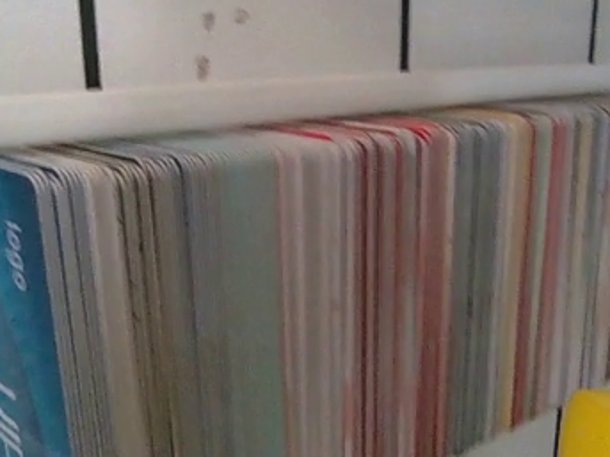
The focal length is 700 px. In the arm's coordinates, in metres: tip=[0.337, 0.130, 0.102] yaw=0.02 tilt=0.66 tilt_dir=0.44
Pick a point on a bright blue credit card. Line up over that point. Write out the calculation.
Bright blue credit card: pixel (6, 345)
Spot straight below the gripper: (152, 348)
Offset right in the picture ≈ -0.019 m
Offset up in the picture ≈ -0.001 m
Picture right, in the arm's axes = (cos(yaw), sin(yaw)) = (cos(0.02), sin(0.02)) = (1.000, 0.020)
Picture up, in the arm's axes = (-sin(yaw), cos(yaw)) = (-0.020, 1.000)
Move = offset right × picture right + offset up × picture up = -0.019 × (1.000, 0.020) + (-0.001) × (-0.020, 1.000) = (-0.019, -0.001) m
Goal = tip + move = (0.337, 0.130) + (-0.019, -0.001) = (0.318, 0.129) m
Length of the move = √((-0.019)² + (-0.001)²) = 0.019 m
Already lined up (within 0.02 m)? 0.019 < 0.02, so yes
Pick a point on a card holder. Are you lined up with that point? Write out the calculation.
Card holder: pixel (212, 104)
Spot straight below the gripper: (152, 348)
Offset right in the picture ≈ 0.023 m
Offset up in the picture ≈ 0.038 m
Picture right, in the arm's axes = (cos(yaw), sin(yaw)) = (cos(0.02), sin(0.02)) = (1.000, 0.020)
Picture up, in the arm's axes = (-sin(yaw), cos(yaw)) = (-0.020, 1.000)
Move = offset right × picture right + offset up × picture up = 0.023 × (1.000, 0.020) + 0.038 × (-0.020, 1.000) = (0.022, 0.038) m
Goal = tip + move = (0.337, 0.130) + (0.022, 0.038) = (0.359, 0.168) m
Length of the move = √(0.022² + 0.038²) = 0.044 m
Lined up (within 0.02 m)? 0.044 ≥ 0.02, so no
